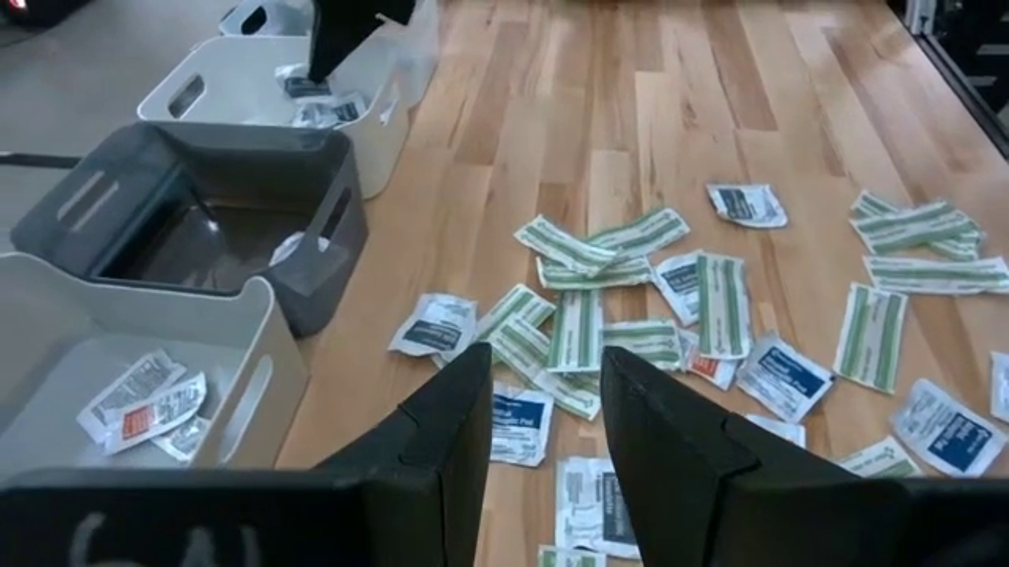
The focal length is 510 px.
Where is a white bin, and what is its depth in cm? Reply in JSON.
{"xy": [82, 328], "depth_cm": 35.3}
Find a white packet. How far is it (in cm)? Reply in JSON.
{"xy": [943, 432], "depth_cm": 29.4}
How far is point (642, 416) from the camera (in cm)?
8.2
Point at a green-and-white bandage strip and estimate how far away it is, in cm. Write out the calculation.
Pixel: (727, 340)
Edge pixels: (700, 307), (747, 305)
Size in the image = √((747 − 700)² + (307 − 305)²) = 47 px
Real size ≈ 3.3 cm
Distance = focal length × real size / size in the image = 510 × 3.3 / 47 = 35.8 cm
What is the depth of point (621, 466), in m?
0.092
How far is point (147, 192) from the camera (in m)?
0.409
